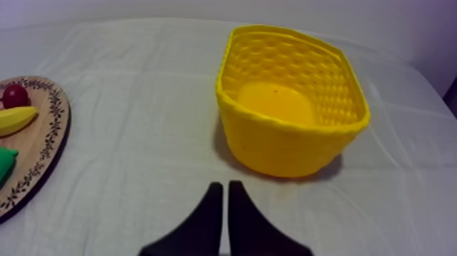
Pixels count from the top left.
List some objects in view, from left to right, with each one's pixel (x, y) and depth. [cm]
- yellow toy banana: [12, 120]; 27.4 cm
- red toy cherry: [14, 95]; 29.2 cm
- round wooden tray: [40, 145]; 27.7 cm
- yellow plastic basket: [290, 101]; 42.5 cm

